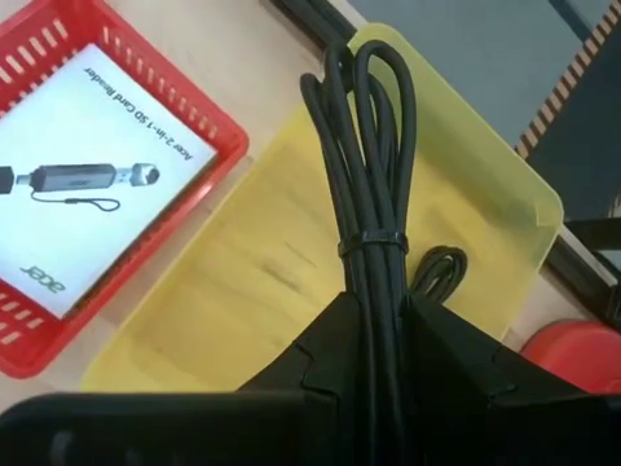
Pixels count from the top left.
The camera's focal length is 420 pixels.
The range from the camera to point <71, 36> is 220 mm.
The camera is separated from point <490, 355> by 68 mm.
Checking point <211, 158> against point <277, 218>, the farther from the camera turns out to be point <277, 218>.
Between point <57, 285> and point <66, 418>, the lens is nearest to point <66, 418>.
